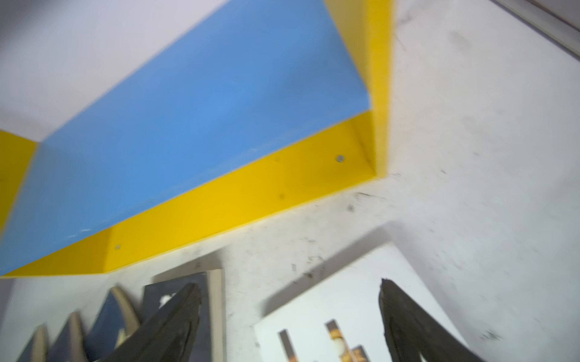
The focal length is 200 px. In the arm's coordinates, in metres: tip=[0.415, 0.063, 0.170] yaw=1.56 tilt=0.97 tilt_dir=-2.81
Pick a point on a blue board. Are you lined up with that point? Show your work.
Blue board: at (256, 80)
Spot straight below the gripper: (345, 281)
Gap right in the image ≈ -0.028 m
Gap up in the image ≈ 0.144 m
Image right, in the arm's axes = (cos(yaw), sin(yaw)) = (cos(1.56), sin(1.56)) = (0.011, 1.000)
Image up, in the arm's axes = (-sin(yaw), cos(yaw)) = (-1.000, 0.011)
Move = gap right · image right + gap up · image up = -0.028 · (0.011, 1.000) + 0.144 · (-1.000, 0.011) = (-0.144, -0.026) m
Target = tip + move = (0.415, 0.063) + (-0.144, -0.026) = (0.271, 0.037) m
Length of the move = √((-0.144)² + (-0.026)²) = 0.146 m
Lined up (within 0.02 m)? 0.146 ≥ 0.02, so no
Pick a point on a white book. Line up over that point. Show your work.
White book: at (341, 299)
Spot straight below the gripper: (345, 281)
Gap right in the image ≈ -0.007 m
Gap up in the image ≈ -0.016 m
Image right, in the arm's axes = (cos(yaw), sin(yaw)) = (cos(1.56), sin(1.56)) = (0.011, 1.000)
Image up, in the arm's axes = (-sin(yaw), cos(yaw)) = (-1.000, 0.011)
Move = gap right · image right + gap up · image up = -0.007 · (0.011, 1.000) + (-0.016) · (-1.000, 0.011) = (0.016, -0.007) m
Target = tip + move = (0.415, 0.063) + (0.016, -0.007) = (0.431, 0.056) m
Length of the move = √(0.016² + (-0.007)²) = 0.017 m
Lined up already (within 0.02 m)? 0.017 < 0.02, so yes
